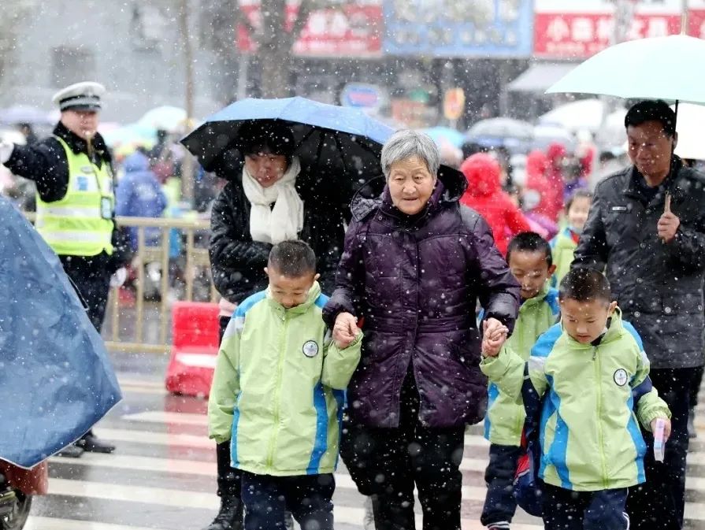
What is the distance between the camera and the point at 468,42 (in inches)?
1414

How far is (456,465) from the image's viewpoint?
5359mm

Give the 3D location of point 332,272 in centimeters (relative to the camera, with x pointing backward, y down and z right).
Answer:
(-630, 4, -9)

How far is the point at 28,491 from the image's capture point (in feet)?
18.2

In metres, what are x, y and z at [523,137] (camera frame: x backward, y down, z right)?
(-28.28, -2.61, 3.50)

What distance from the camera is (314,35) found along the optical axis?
36.4m

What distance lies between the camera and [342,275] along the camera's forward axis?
17.9 ft

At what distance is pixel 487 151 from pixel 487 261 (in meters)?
19.9

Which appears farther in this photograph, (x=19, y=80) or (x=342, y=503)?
(x=19, y=80)

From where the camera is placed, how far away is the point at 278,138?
6297 millimetres

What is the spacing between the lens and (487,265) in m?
5.28

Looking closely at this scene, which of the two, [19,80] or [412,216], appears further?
[19,80]

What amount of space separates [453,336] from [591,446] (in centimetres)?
67

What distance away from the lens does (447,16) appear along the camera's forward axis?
34000 millimetres

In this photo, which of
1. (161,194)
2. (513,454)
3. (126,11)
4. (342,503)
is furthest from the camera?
(126,11)

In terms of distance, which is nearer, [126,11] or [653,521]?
[653,521]

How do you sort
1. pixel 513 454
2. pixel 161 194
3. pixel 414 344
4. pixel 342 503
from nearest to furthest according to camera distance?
1. pixel 414 344
2. pixel 513 454
3. pixel 342 503
4. pixel 161 194

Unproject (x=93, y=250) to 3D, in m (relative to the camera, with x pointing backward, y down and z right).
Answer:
(-8.54, -0.09, -1.60)

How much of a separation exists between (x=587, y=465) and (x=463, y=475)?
10.3ft

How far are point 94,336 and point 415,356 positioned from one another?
1296 mm

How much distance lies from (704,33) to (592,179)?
15532 millimetres

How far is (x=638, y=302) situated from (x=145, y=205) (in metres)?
11.4

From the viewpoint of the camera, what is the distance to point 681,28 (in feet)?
21.1
